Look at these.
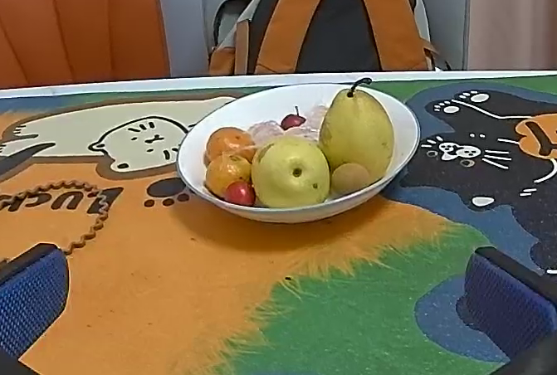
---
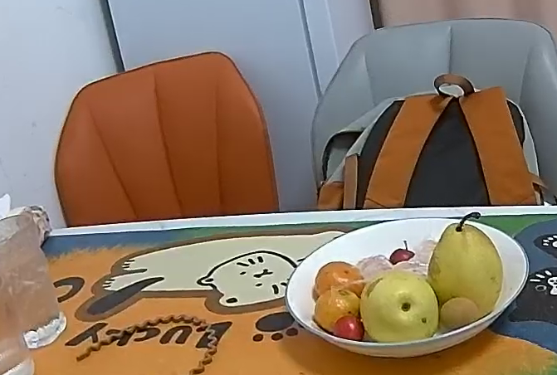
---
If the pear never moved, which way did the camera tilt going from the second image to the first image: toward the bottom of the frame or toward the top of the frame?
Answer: toward the bottom of the frame
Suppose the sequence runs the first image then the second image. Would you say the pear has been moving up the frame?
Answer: no
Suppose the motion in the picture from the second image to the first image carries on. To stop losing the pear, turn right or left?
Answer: left
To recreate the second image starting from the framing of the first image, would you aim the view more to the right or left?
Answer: left
